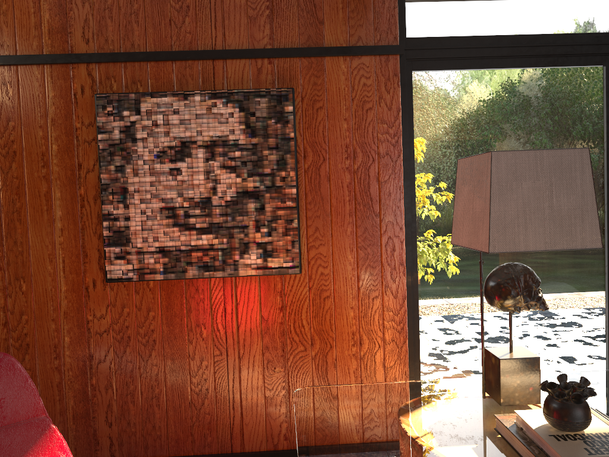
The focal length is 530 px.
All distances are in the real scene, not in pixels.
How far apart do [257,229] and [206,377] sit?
2.50ft

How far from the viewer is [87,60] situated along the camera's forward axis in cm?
243

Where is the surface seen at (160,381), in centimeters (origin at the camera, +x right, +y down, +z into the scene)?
(-69, 74, 254)

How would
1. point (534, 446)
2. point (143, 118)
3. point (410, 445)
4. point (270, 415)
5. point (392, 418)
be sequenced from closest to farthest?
point (534, 446)
point (410, 445)
point (392, 418)
point (143, 118)
point (270, 415)

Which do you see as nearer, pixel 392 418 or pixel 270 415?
pixel 392 418

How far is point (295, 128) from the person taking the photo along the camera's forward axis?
246 cm

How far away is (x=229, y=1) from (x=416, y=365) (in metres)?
1.99

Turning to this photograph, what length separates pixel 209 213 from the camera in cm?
245

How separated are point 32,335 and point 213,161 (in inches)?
47.0

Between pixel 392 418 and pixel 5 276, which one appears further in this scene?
pixel 5 276

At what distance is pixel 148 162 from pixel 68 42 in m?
0.67

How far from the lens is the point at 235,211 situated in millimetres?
2449

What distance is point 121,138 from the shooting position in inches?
95.0

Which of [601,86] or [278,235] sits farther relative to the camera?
[601,86]

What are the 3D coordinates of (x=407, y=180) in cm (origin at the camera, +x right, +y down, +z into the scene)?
(51, -24, 261)

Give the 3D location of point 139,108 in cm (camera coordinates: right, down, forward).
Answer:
(-75, -55, 241)

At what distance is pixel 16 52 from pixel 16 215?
752 mm

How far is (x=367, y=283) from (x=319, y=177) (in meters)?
0.57

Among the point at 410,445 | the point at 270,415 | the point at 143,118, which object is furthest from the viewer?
the point at 270,415

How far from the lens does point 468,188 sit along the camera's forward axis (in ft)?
5.19

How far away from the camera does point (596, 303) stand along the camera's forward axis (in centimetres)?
271

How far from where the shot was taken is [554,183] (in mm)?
1427

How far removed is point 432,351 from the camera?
2.68 metres
